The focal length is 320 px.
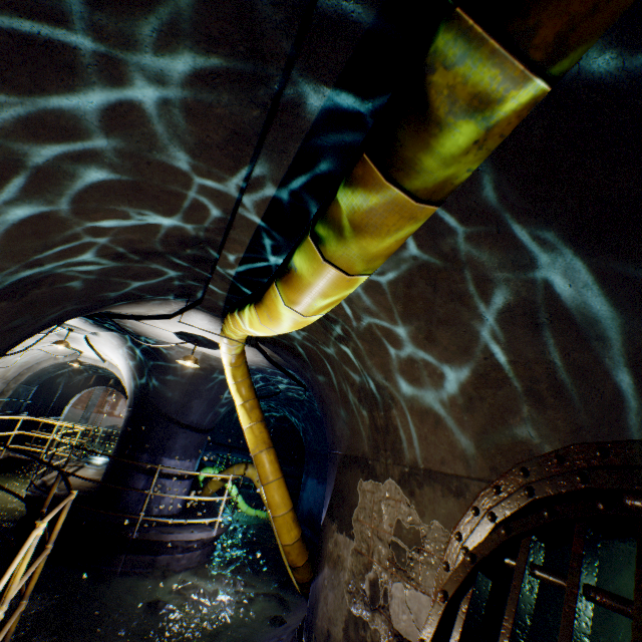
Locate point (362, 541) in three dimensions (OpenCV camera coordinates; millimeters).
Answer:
(499, 2639, 3848)

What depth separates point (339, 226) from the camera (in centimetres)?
143

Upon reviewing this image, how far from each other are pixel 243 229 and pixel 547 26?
2289 millimetres

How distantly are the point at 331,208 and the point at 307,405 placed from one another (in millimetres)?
11132

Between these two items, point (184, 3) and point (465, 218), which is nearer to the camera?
point (184, 3)

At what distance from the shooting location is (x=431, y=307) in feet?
8.95

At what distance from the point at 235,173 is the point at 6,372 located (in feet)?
46.1

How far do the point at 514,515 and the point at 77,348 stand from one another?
43.5ft

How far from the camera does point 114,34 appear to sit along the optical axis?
4.58 ft

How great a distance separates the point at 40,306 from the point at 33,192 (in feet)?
5.96

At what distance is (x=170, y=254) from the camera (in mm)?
3396

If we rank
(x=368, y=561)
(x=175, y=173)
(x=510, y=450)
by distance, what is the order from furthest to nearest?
1. (x=368, y=561)
2. (x=510, y=450)
3. (x=175, y=173)

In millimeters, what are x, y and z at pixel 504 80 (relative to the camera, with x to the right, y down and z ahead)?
(532, -698, 933)

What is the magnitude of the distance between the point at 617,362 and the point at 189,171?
297 cm

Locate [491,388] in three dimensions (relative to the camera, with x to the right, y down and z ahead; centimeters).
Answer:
(136, 54, 257)

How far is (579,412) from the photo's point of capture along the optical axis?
6.77 feet

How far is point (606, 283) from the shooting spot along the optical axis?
5.78 ft

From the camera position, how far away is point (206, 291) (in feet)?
14.3

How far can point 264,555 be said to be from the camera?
8984 mm

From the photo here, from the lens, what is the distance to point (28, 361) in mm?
11828

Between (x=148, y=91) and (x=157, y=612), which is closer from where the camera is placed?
(x=148, y=91)

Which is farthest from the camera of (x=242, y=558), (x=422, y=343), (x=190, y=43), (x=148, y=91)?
(x=242, y=558)

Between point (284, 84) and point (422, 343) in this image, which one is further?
point (422, 343)
